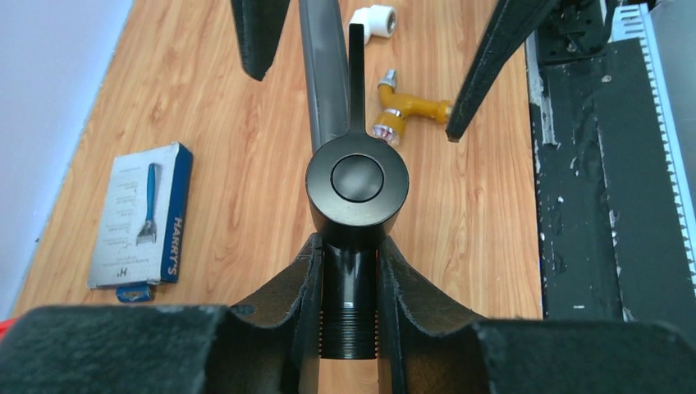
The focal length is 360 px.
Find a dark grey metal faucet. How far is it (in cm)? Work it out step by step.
Position in the image: (357, 176)
Opposite edges: (306, 184), (403, 203)
Apparent size = √((403 − 306)² + (203 − 184)²) = 99 px
Actual size ≈ 2.8 cm
Distance from the camera = focal length × actual size ÷ apparent size = 360 × 2.8 ÷ 99 = 10.2 cm
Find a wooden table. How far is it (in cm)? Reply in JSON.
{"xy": [230, 164], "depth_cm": 49.5}
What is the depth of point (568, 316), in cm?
32.4
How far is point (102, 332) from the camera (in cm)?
3.3
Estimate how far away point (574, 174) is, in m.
0.364
